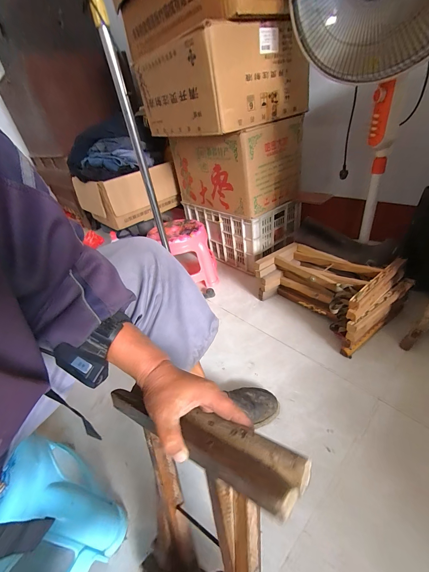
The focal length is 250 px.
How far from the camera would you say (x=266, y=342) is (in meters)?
0.84

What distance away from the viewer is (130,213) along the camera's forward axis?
126.9cm

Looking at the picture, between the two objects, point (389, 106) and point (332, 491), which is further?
point (389, 106)

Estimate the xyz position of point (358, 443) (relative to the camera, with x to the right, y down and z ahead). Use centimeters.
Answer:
(31.8, 34.7, 55.8)

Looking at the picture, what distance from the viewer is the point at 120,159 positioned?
1212mm

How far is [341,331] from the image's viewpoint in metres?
0.74

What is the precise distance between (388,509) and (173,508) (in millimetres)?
399

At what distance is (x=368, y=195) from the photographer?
117.8 centimetres

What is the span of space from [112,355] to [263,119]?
889 mm

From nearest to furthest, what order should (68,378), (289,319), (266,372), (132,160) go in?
1. (68,378)
2. (266,372)
3. (289,319)
4. (132,160)

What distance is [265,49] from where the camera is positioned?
2.548 ft

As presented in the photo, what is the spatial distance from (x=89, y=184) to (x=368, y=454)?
4.522 ft

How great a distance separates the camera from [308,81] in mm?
924

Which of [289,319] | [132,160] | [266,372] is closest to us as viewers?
[266,372]

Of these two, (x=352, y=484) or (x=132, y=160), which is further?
(x=132, y=160)

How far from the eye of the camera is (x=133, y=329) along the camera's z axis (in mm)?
362

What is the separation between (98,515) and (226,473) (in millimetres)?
399

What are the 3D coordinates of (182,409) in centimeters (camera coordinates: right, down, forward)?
(-3.8, 14.4, 29.4)

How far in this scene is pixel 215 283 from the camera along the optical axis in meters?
1.16

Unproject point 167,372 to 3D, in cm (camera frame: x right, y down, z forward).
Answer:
(-6.0, 11.2, 32.6)

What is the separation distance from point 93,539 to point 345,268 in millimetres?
935

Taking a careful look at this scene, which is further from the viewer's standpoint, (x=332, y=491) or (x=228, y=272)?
(x=228, y=272)

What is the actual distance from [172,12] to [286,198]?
0.72 metres
